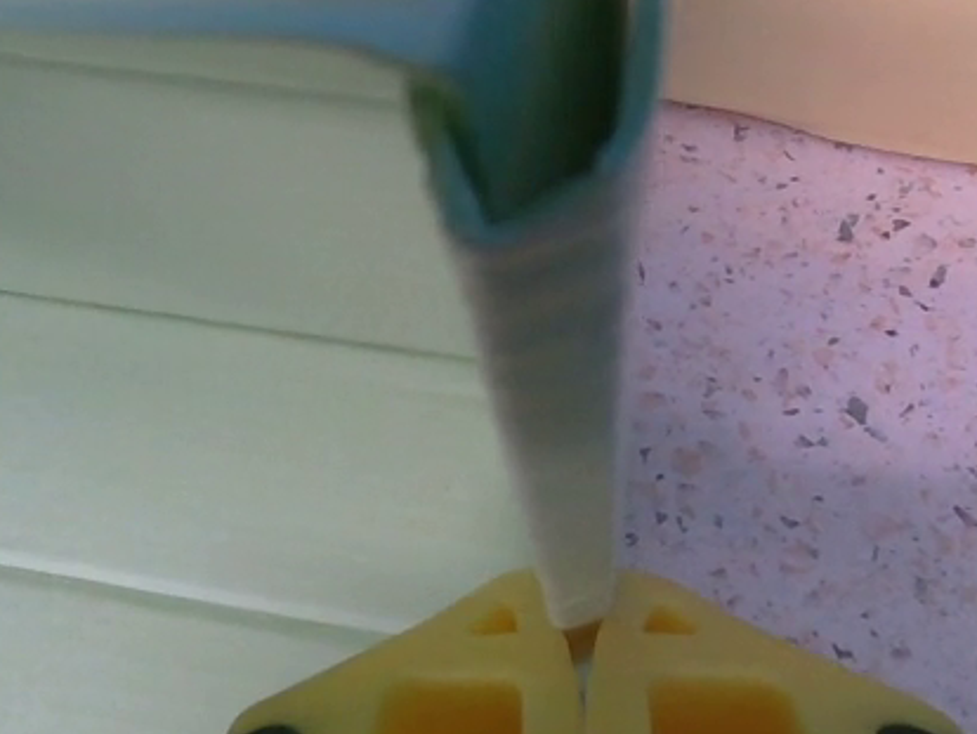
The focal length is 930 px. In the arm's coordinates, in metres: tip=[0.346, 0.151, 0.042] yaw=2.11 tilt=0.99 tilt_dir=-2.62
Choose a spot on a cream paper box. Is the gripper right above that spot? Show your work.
Cream paper box: at (135, 428)
Spot straight below the gripper: (579, 672)
Error right in the picture ≈ -0.064 m
Error up in the picture ≈ 0.033 m
Picture right, in the arm's axes = (cos(yaw), sin(yaw)) = (cos(2.11), sin(2.11)) = (-0.513, 0.858)
Picture up, in the arm's axes = (-sin(yaw), cos(yaw)) = (-0.858, -0.513)
Move = error right · picture right + error up · picture up = -0.064 · (-0.513, 0.858) + 0.033 · (-0.858, -0.513) = (0.005, -0.072) m
New position = tip + move = (0.346, 0.151) + (0.005, -0.072) = (0.351, 0.079) m
Distance to move = √(0.005² + (-0.072)²) = 0.072 m
Lined up (within 0.02 m)? 0.072 ≥ 0.02, so no
